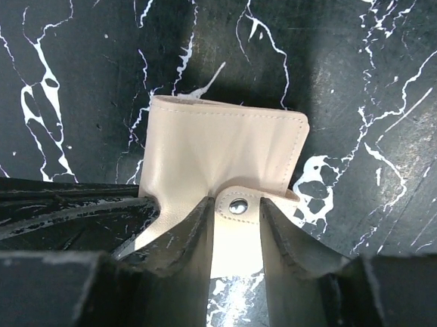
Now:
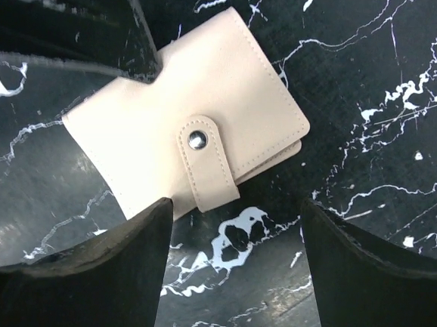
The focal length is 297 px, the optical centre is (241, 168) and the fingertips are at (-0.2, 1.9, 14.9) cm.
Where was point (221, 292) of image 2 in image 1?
[329, 237]
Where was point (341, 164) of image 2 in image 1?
[370, 65]
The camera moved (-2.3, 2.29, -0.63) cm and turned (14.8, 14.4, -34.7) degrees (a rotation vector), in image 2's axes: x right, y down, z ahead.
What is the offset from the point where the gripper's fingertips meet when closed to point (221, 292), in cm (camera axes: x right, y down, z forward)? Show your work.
In image 1: (329, 237)
Lens distortion: small
Corrected for the turn = (329, 237) rotated by (-14.8, -14.4, 34.7) degrees = (178, 338)
Parallax in y = 338 - 292 = 46 px
Pixels from centre = 338 - 168 = 170 px
Depth = (focal length × move down - pixels from centre × move ahead) / parallax = (297 × 2.29 - 170 × (-0.63)) / 46 = (680.13 - (-107.1)) / 46 = 787.23 / 46 = 17.1 cm
Right of the camera = (x - centre x) × depth / focal length = (221 - 241) × 17.1 / 297 = -1.2 cm
Down from the camera = (y - centre y) × depth / focal length = (292 - 168) × 17.1 / 297 = 7.1 cm
Offset = (right, down, depth) - fingertips = (-1.2, 7.1, 17.1) - (-0.2, 1.9, 14.9) = (-1.0, 5.2, 2.2) cm
Between the fingers? no
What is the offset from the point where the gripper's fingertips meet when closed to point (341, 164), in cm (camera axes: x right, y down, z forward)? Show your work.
In image 1: (370, 65)
Lens distortion: small
Corrected for the turn = (370, 65) rotated by (-14.8, -14.4, 34.7) degrees = (300, 207)
Parallax in y = 207 - 164 = 43 px
Pixels from centre = 207 - 168 = 39 px
Depth = (focal length × move down - pixels from centre × move ahead) / parallax = (297 × 2.29 - 39 × (-0.63)) / 43 = (680.13 - (-24.57)) / 43 = 704.7 / 43 = 16.4 cm
Right of the camera = (x - centre x) × depth / focal length = (341 - 241) × 16.4 / 297 = 5.5 cm
Down from the camera = (y - centre y) × depth / focal length = (164 - 168) × 16.4 / 297 = -0.2 cm
Offset = (right, down, depth) - fingertips = (5.5, -0.2, 16.4) - (-0.2, 1.9, 14.9) = (5.7, -2.1, 1.5) cm
Between the fingers? no
